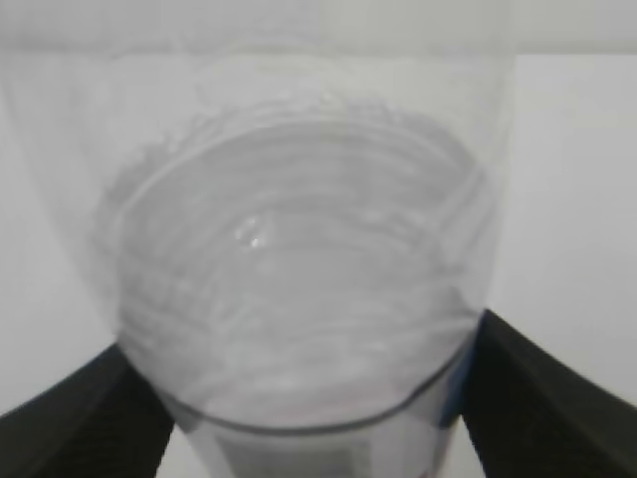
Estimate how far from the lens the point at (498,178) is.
0.285 meters

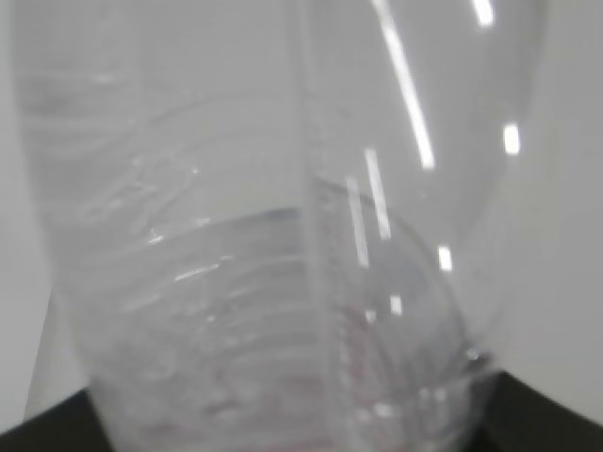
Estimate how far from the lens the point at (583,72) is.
0.366 meters

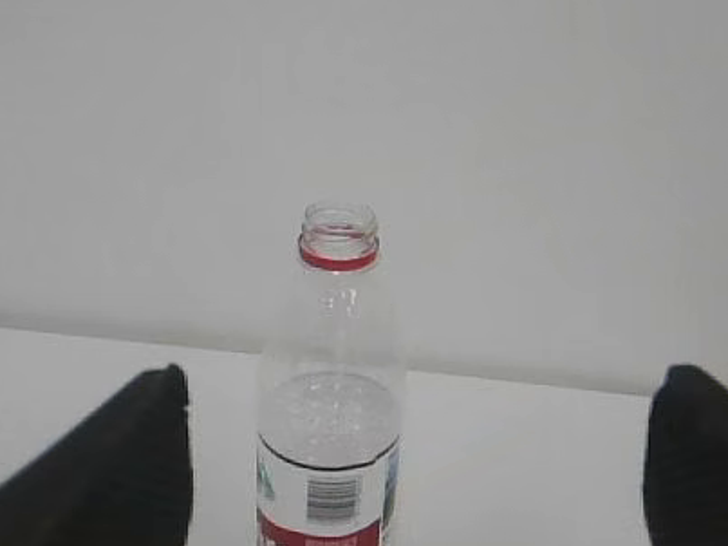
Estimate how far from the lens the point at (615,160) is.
0.548 meters

